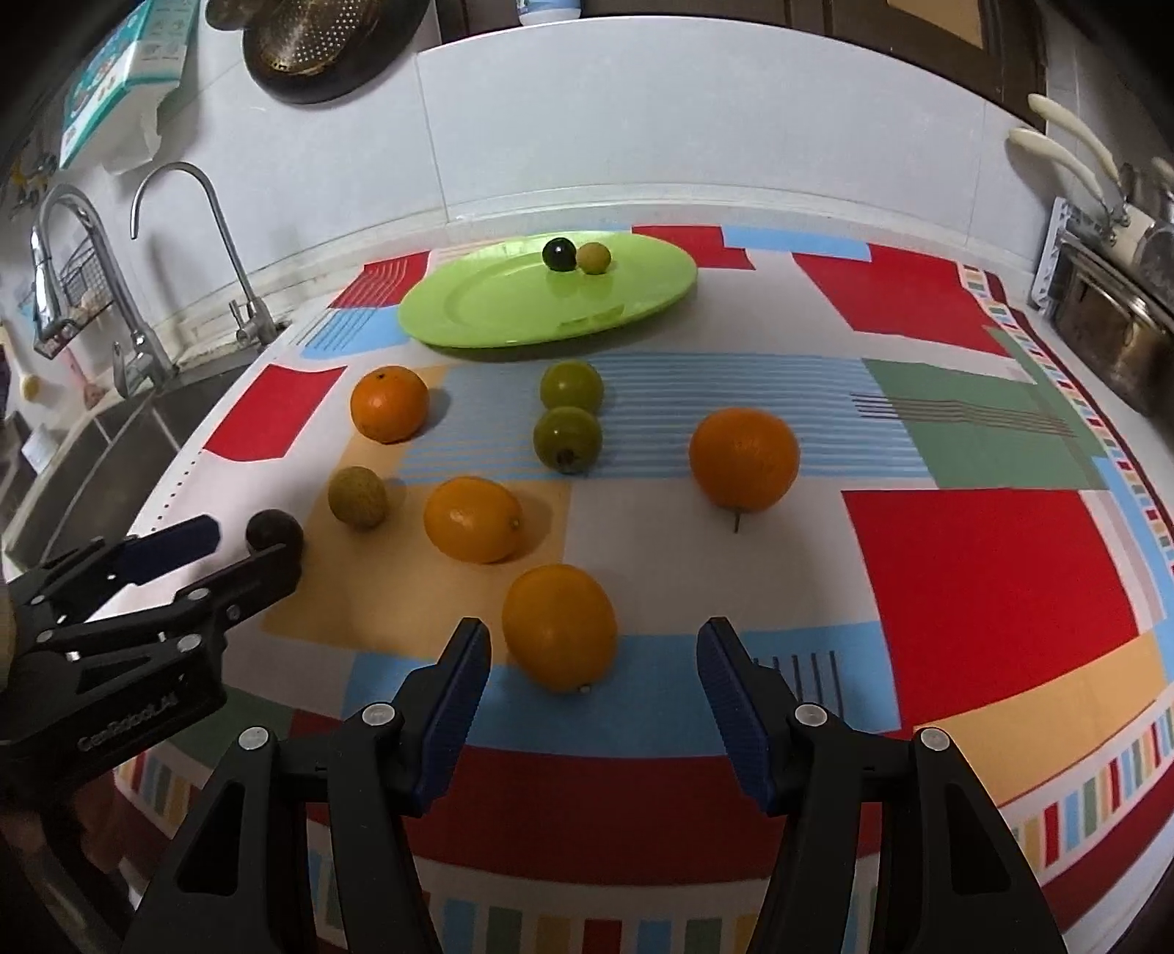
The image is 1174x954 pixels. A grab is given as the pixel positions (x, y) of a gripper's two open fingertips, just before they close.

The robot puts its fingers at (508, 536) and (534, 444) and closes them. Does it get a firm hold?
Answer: No

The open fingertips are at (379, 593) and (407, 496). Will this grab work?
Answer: No

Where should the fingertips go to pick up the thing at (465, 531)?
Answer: [[409, 535], [564, 532]]

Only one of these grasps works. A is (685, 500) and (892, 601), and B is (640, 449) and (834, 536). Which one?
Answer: B

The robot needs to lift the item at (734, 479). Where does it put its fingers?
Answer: [[663, 456], [816, 503]]

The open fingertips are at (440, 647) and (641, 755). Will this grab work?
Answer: No

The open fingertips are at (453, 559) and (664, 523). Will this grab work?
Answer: No

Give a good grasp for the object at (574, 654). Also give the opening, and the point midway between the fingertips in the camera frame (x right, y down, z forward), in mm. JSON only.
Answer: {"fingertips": [[482, 669], [647, 612]], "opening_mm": 54, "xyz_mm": [-9, 42, 132]}

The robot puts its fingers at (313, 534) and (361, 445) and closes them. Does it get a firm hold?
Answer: No

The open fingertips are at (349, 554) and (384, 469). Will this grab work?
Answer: Yes

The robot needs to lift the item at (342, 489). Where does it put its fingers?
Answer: [[322, 540], [406, 477]]

